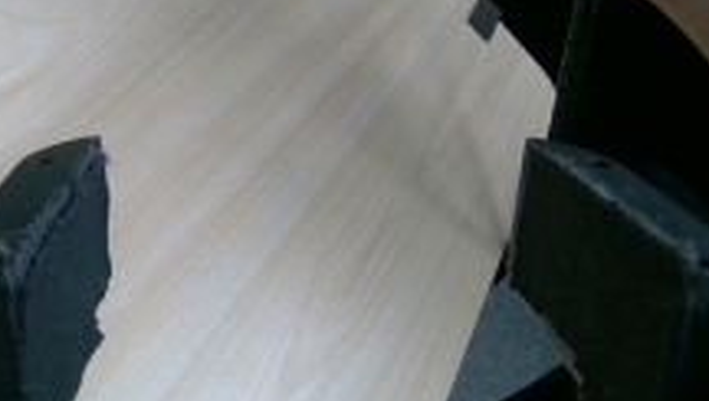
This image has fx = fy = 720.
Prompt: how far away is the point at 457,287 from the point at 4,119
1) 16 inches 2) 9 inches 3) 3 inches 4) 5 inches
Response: 2) 9 inches

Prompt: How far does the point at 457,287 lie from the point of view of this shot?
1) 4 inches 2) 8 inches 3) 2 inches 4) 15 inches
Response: 4) 15 inches

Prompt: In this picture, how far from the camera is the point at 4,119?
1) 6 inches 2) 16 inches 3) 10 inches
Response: 3) 10 inches

